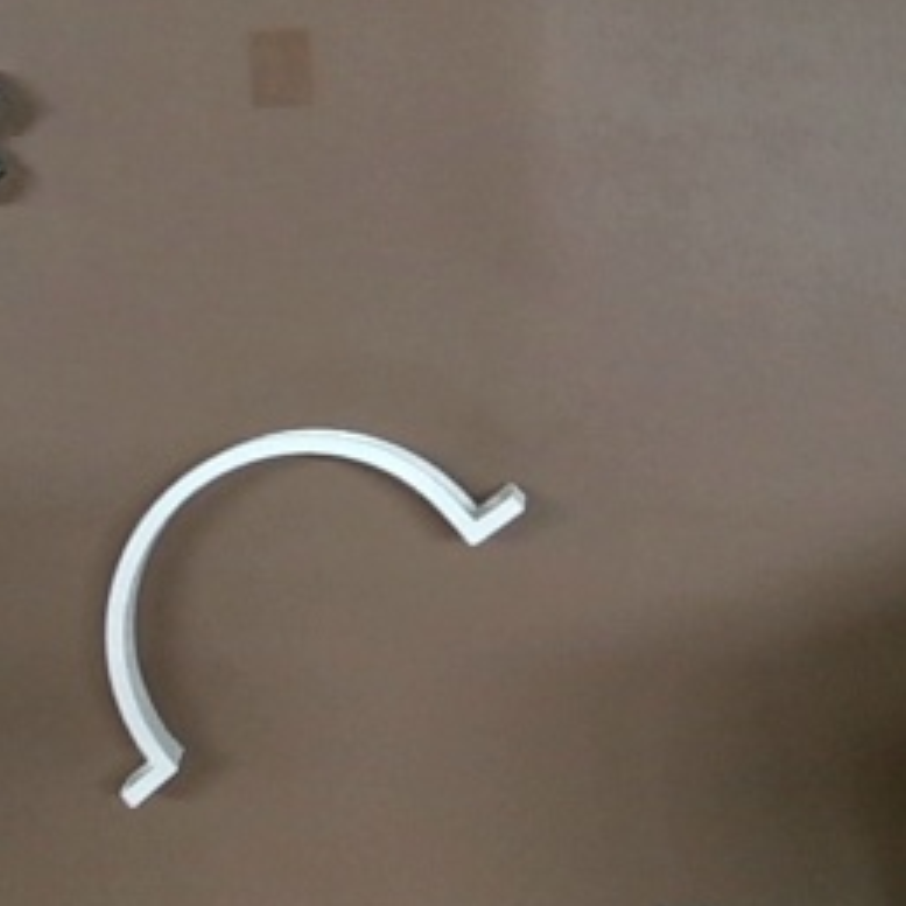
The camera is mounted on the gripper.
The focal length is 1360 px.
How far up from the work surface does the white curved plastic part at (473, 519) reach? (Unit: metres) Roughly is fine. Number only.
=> 0.02
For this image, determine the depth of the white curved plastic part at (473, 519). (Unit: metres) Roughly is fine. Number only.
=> 0.53
